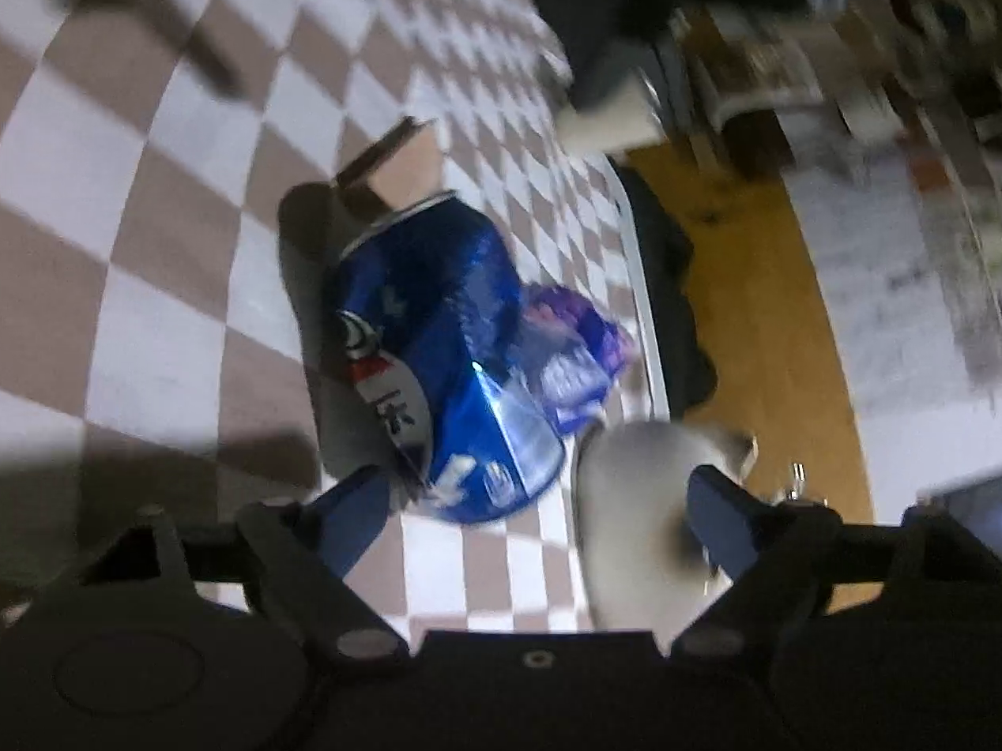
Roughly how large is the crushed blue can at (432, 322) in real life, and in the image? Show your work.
Physical size: about 10.4 cm
Edge pixels: (403, 210), (486, 521)
Apparent size = sqrt((486 - 403)^2 + (521 - 210)^2) = 322 px
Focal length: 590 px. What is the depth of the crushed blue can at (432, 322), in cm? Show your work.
Depth = focal length * physical size / apparent size = 590 * 10.4 / 322 = 19.1 cm
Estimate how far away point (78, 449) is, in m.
0.10
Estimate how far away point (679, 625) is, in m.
0.34
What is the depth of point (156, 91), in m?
0.13
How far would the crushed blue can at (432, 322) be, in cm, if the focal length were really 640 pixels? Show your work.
Depth = focal length * physical size / apparent size = 640 * 10.4 / 322 = 20.7 cm
